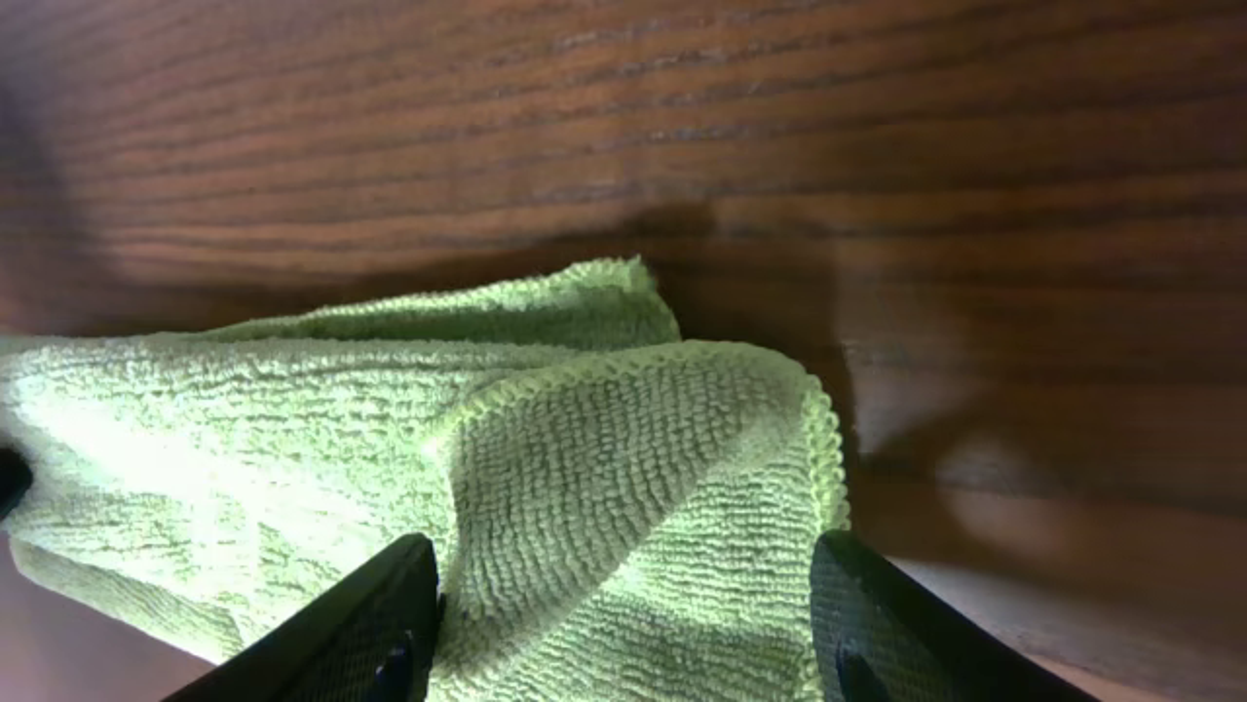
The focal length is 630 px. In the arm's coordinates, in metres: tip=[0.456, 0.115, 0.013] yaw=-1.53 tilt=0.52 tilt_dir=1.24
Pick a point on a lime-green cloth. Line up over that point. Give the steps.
Lime-green cloth: pixel (503, 418)
Going straight down, the gripper lands at: (616, 580)
Gap right in the image ≈ -0.016 m
Gap up in the image ≈ 0.025 m
Image right, in the arm's axes = (cos(yaw), sin(yaw)) = (cos(-1.53), sin(-1.53)) = (0.041, -0.999)
Image up, in the arm's axes = (-sin(yaw), cos(yaw)) = (0.999, 0.041)
Move = gap right × image right + gap up × image up = -0.016 × (0.041, -0.999) + 0.025 × (0.999, 0.041) = (0.024, 0.017) m
New position = tip + move = (0.456, 0.115) + (0.024, 0.017) = (0.480, 0.132) m
Distance to move = √(0.024² + 0.017²) = 0.029 m
Lined up before moving (within 0.02 m)? 0.029 ≥ 0.02, so no
